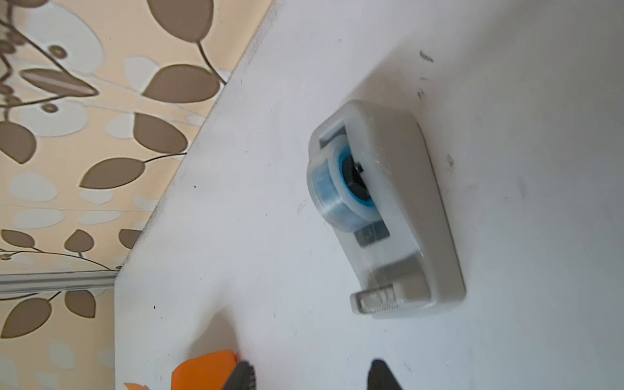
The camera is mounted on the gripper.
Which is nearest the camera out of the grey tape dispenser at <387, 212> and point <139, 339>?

grey tape dispenser at <387, 212>

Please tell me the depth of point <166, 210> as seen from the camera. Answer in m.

0.562

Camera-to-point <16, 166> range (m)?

0.481

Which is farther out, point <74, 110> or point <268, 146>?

point <74, 110>

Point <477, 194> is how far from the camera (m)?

0.177

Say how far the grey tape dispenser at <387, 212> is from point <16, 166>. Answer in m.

0.572

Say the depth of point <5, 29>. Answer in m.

0.335

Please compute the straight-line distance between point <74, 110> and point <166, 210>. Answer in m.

0.195

